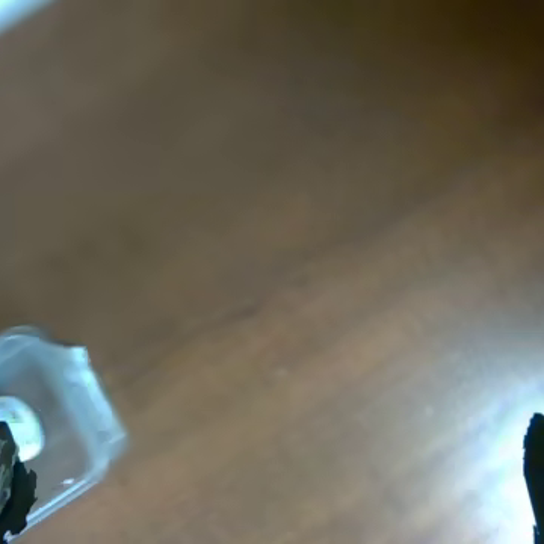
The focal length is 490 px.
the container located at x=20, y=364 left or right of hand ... left
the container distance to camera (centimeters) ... 43.4
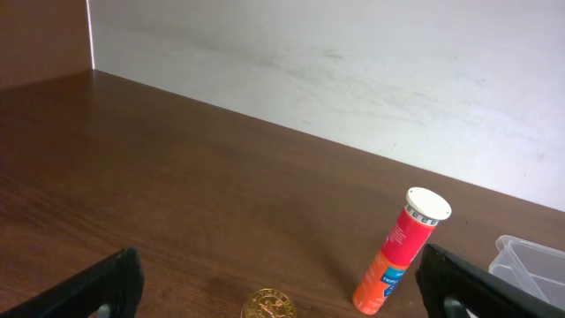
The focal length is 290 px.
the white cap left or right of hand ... right
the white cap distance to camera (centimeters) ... 21.4
